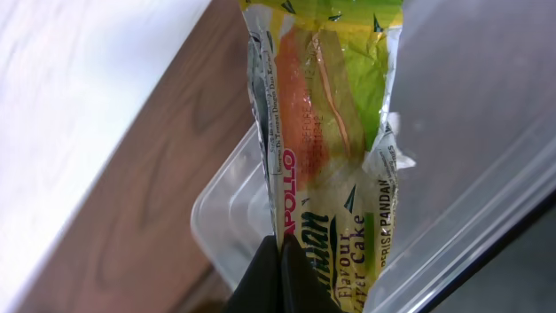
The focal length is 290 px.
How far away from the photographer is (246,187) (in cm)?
29.8

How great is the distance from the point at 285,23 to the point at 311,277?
9.7 cm

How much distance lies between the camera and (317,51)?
0.400ft

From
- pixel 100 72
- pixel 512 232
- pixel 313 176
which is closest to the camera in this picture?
pixel 313 176

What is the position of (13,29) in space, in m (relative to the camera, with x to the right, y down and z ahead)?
(-0.217, -0.104, 0.231)

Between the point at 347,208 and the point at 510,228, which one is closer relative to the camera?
the point at 347,208

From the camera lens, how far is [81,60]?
0.28 metres

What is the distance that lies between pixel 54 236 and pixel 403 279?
1.444ft

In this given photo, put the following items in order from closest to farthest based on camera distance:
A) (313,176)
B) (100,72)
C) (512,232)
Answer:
(313,176) → (512,232) → (100,72)

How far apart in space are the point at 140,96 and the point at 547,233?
1.349ft

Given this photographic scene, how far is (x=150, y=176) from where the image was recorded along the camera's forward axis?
1.162 feet

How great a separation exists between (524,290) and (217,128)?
0.29 meters

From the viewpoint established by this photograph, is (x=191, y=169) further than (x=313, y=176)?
Yes

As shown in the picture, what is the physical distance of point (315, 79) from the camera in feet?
0.40

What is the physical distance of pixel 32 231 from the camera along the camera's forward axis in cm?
36.0

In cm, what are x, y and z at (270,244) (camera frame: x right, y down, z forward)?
(-0.2, 2.6, 8.4)

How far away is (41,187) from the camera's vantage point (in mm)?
333

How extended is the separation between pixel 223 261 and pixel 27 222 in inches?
10.19

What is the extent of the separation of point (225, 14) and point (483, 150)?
0.970ft

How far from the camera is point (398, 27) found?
0.409 feet

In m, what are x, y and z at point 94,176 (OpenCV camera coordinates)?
(-0.246, 0.027, 0.379)

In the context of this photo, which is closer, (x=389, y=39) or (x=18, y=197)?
(x=389, y=39)

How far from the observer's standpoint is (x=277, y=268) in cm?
7.5
